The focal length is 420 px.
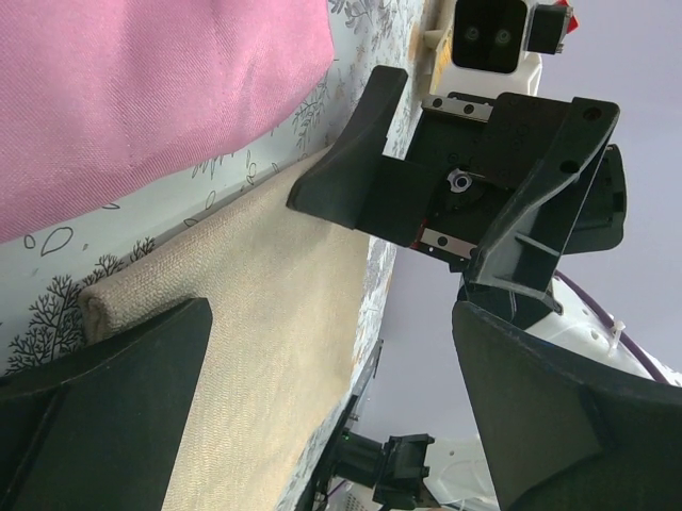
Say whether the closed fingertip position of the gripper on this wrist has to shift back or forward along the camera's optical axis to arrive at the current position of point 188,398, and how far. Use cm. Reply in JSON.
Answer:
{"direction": "back", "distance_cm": 1.9}

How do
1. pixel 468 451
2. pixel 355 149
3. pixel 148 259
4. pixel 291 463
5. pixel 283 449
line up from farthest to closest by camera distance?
pixel 468 451 > pixel 291 463 > pixel 283 449 > pixel 355 149 > pixel 148 259

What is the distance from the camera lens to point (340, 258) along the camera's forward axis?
1.009ft

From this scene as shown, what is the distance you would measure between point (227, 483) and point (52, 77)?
20.7cm

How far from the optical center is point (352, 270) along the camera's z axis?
33.8cm

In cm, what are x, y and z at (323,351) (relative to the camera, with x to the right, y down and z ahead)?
(-0.7, 7.4, 33.5)

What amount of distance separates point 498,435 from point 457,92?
0.716ft

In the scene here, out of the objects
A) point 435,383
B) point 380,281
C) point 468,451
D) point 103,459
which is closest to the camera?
point 103,459

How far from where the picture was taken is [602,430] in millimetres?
67

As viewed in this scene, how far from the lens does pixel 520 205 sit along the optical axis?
17.4 centimetres

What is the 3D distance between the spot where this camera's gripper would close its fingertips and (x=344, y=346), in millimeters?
234

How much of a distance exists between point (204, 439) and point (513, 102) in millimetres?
230

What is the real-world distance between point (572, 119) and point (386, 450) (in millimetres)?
512

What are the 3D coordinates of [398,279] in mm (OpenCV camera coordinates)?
(124, 38, 791)

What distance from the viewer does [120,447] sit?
0.090m

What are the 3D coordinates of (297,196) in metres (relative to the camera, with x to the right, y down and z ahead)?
(-0.016, -0.030, 0.197)

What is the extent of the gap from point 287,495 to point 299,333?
19.8 cm

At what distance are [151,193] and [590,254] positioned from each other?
2.448ft

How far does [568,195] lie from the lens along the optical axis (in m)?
0.206

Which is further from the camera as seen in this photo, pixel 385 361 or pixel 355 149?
pixel 385 361

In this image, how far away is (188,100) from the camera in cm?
8.9

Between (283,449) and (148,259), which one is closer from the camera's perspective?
(148,259)

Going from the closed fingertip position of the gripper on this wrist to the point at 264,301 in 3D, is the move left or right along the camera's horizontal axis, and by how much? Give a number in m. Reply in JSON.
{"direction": "left", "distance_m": 0.031}

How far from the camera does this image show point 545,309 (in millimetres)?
320

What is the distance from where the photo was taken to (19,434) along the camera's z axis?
0.061m

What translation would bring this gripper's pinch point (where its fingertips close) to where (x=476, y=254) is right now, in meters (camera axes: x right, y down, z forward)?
(0.055, -0.020, 0.006)

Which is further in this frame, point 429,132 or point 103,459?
point 429,132
